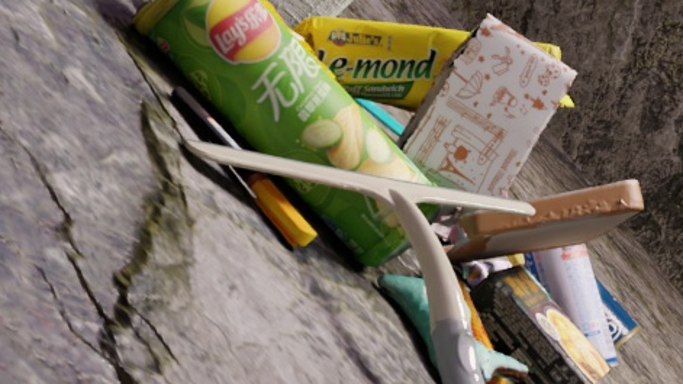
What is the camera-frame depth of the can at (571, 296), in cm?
112.0
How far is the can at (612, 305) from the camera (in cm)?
118.4
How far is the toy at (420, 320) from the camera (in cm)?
84.2
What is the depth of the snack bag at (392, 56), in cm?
114.4
